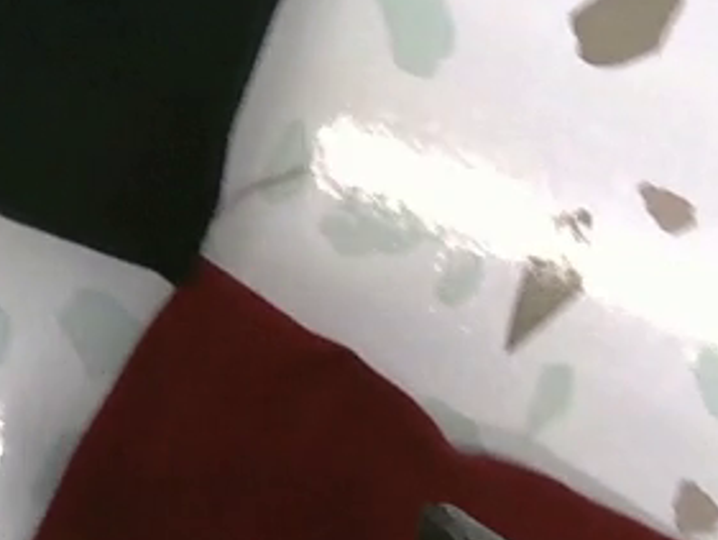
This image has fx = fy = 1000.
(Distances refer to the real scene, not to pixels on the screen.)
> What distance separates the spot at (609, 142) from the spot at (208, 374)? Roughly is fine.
8 cm.
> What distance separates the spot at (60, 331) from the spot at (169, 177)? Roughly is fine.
4 cm.
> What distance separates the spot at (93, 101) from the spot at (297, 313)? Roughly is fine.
5 cm.
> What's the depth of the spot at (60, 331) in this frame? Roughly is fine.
17 cm.
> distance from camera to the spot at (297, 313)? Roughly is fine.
18 cm.
